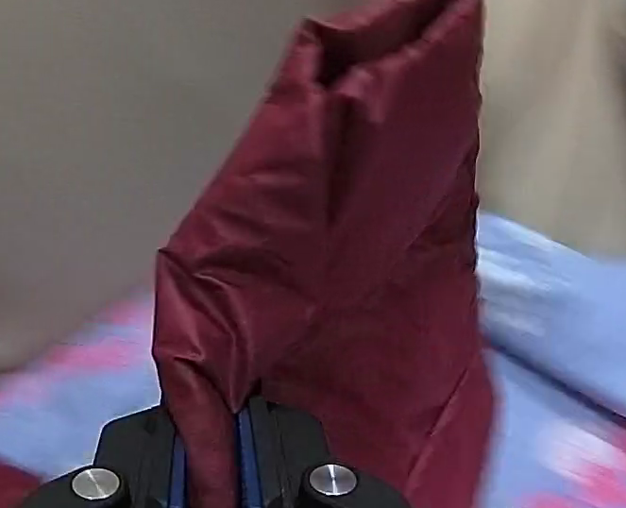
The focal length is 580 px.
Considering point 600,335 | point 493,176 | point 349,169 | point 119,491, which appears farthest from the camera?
point 493,176

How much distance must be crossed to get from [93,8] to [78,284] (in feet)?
0.646

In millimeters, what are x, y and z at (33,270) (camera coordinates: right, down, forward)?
(-188, 13, 364)

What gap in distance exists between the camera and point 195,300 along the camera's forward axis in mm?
95

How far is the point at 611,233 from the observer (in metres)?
0.379

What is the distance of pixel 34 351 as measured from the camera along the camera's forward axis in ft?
1.303

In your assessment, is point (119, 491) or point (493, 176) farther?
point (493, 176)

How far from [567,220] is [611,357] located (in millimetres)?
109

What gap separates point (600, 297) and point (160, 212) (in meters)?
0.287

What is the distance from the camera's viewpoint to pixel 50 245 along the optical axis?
1.184 ft

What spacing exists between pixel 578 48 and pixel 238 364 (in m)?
0.347

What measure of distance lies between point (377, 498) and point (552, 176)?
331mm

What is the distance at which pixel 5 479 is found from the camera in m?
0.312

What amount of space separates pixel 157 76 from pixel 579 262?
27.0 cm

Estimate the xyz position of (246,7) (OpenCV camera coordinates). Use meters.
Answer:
(-0.037, -0.152, 0.336)

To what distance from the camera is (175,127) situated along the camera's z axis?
0.359 metres

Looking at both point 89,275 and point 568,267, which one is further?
point 89,275

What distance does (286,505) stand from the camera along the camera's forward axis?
7.6cm

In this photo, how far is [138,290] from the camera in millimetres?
415

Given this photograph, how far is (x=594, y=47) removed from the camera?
345 millimetres

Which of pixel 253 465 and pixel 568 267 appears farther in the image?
pixel 568 267

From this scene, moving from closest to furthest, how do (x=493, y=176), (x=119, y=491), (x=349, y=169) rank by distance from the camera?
(x=119, y=491) < (x=349, y=169) < (x=493, y=176)

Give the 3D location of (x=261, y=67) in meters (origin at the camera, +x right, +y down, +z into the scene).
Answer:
(-0.031, -0.121, 0.366)
